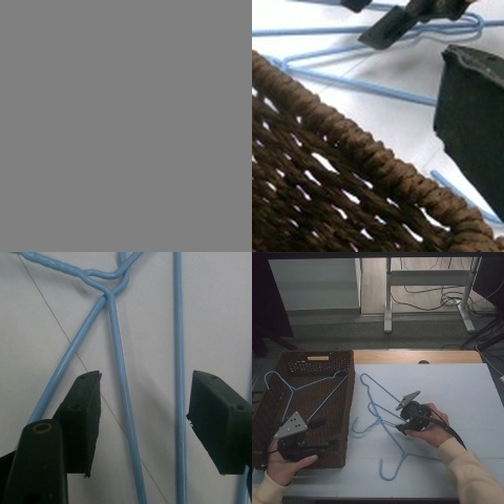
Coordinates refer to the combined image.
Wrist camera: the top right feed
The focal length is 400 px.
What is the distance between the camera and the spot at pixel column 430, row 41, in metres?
Roughly 0.384 metres.
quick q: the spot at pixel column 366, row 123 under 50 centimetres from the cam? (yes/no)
Yes.
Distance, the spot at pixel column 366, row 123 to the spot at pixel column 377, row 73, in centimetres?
Roughly 5.8 centimetres.
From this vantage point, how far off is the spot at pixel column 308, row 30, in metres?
Roughly 0.342 metres.
